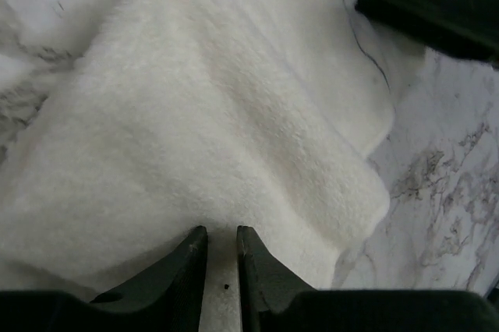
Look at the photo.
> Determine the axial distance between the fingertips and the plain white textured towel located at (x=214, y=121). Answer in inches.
1.2 in
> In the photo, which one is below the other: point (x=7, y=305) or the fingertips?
point (x=7, y=305)
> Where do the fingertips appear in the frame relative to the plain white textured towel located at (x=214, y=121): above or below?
below
